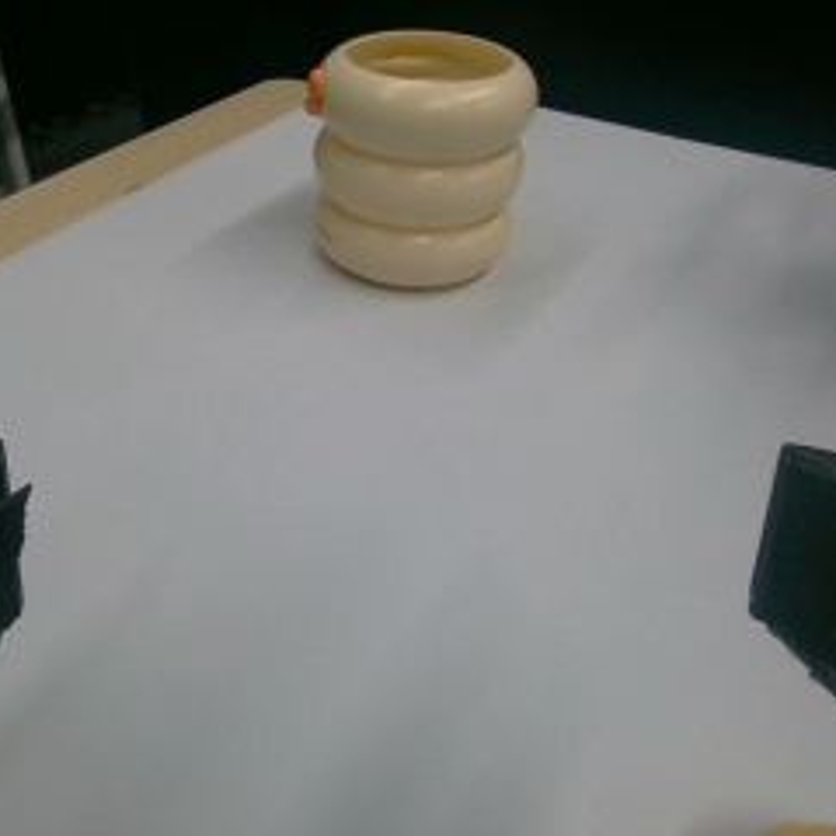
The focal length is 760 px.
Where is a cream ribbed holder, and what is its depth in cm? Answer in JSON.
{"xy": [423, 99], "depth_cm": 31.4}
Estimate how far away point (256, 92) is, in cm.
64.2
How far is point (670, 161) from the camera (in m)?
0.49
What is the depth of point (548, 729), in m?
0.21
